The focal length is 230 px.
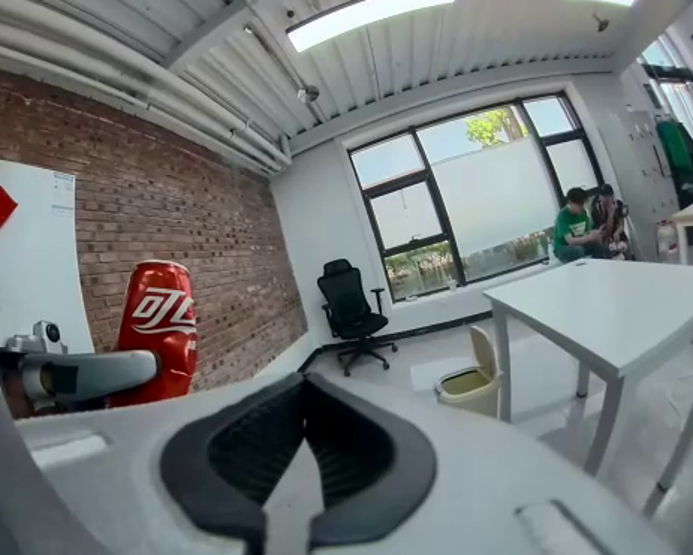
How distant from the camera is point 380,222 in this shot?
2.942 metres

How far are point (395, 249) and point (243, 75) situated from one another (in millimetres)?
2542

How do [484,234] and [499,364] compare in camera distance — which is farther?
[484,234]

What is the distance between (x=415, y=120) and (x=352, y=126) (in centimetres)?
82.9

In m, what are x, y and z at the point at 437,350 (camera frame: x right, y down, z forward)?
(0.916, 0.725, 2.191)

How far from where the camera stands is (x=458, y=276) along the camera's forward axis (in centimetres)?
278.4

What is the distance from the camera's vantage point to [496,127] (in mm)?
2524

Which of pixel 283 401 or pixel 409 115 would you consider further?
pixel 409 115

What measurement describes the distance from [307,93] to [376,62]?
3.034 feet

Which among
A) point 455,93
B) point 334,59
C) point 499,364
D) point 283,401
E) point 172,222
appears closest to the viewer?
point 283,401

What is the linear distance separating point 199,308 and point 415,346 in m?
2.126

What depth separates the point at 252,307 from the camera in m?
1.928

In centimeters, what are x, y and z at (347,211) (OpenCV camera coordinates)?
(3.0, -81.0, 273.4)

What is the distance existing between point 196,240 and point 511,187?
11.743 ft

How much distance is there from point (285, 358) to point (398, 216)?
2.200 meters

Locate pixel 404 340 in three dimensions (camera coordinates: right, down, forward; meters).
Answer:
(0.699, 0.742, 2.664)

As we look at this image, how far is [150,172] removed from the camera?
1.094 m

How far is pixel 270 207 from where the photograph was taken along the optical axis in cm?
268.7

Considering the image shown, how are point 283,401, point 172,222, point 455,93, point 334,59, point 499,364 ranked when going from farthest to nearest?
point 455,93 > point 334,59 > point 172,222 > point 499,364 > point 283,401

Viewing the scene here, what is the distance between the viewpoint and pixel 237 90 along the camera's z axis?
1544 mm

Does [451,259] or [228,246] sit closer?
[228,246]

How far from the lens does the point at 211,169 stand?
1739mm

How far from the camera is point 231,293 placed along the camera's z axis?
1.699 meters
